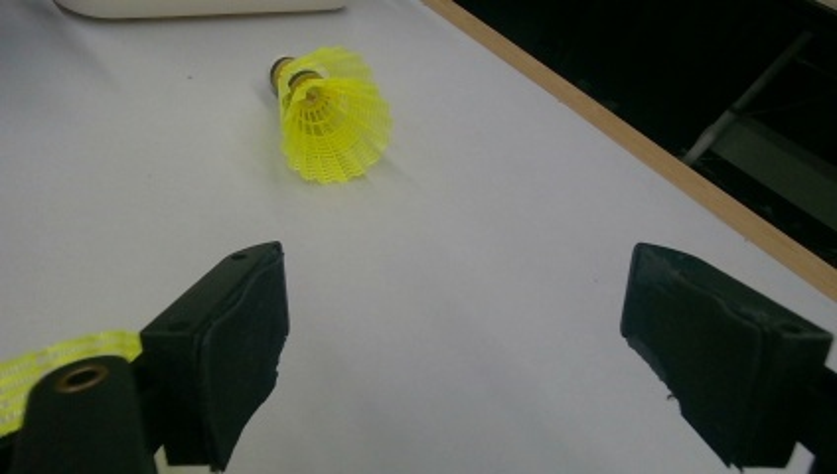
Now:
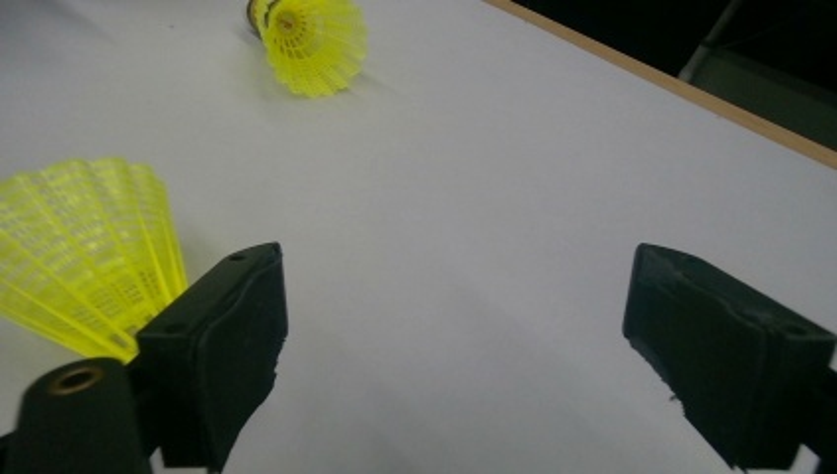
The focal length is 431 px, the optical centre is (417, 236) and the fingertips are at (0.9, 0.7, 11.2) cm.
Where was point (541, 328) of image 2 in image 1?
out of view
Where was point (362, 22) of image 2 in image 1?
[387, 114]
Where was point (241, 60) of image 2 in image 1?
[256, 126]
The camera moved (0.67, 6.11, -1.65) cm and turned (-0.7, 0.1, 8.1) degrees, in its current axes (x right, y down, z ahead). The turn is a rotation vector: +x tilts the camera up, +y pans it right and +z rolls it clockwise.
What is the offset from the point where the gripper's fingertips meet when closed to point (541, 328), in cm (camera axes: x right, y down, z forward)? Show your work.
Same point in image 1: out of view, so can't triangulate
Estimated depth ≈ 18.5 cm
Right of the camera = (x - centre x) · depth / focal length = (541 - 417) · 18.5 / 431 = 5.3 cm
Down from the camera = (y - centre y) · depth / focal length = (328 - 236) · 18.5 / 431 = 3.9 cm
Offset = (right, down, depth) - fingertips = (5.3, 3.9, 18.5) - (0.9, 0.7, 11.2) = (4.4, 3.2, 7.3) cm
Would the fingertips close on that exact spot? no
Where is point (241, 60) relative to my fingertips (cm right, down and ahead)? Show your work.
Same point in image 1: (256, 126)
Lens distortion: small
Without the rotation = (256, 126) rotated by (0.7, -0.1, -8.1) degrees = (240, 144)
Disparity in y = 144 - 60 = 84 px
Pixels from centre = 144 - 236 = -92 px
Depth = (focal length · move down - pixels from centre · move ahead) / disparity = (431 · 6.11 - (-92) · (-1.65)) / 84 = (2633.41 - 151.8) / 84 = 2481.61 / 84 = 29.5 cm
Right of the camera ≈ -12.1 cm
Down from the camera ≈ -12.2 cm
Offset = (right, down, depth) - fingertips = (-12.1, -12.2, 29.5) - (0.9, 0.7, 11.2) = (-13.0, -12.9, 18.3) cm
Would the fingertips close on that exact spot? no
